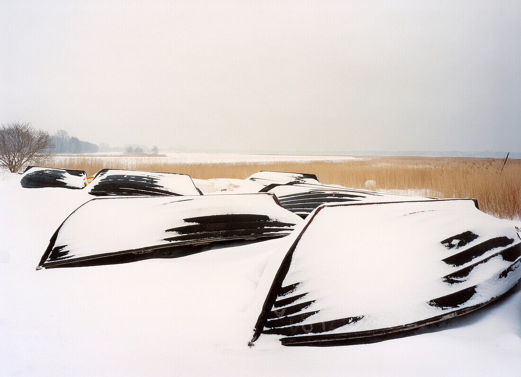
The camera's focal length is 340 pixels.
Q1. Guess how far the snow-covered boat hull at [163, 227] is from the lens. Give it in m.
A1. 4.51

